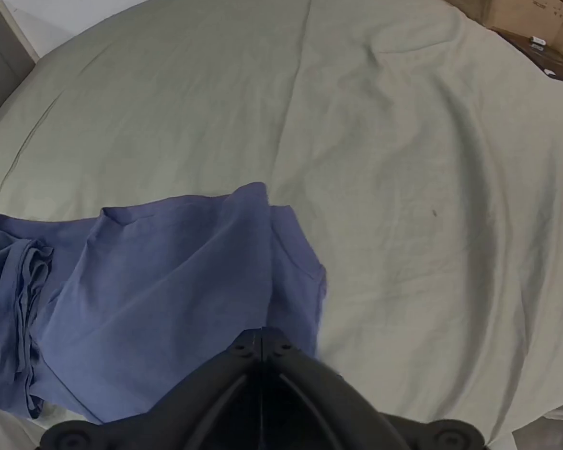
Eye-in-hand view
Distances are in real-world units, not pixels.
Question: how far the spot at pixel (280, 267) from the spot at pixel (379, 106)
Answer: Roughly 19.8 cm.

Question: What's the camera's distance to the spot at pixel (382, 117)?
Answer: Roughly 24.4 cm.

Question: Looking at this photo, what's the depth of the spot at pixel (418, 264)?
Answer: Roughly 17.8 cm.

Question: So how far away from us is the spot at pixel (362, 108) in this picture?
Answer: Roughly 25.2 cm.

Question: What distance is there between the spot at pixel (382, 117) and the spot at pixel (418, 264)?
Answer: Roughly 14.9 cm.

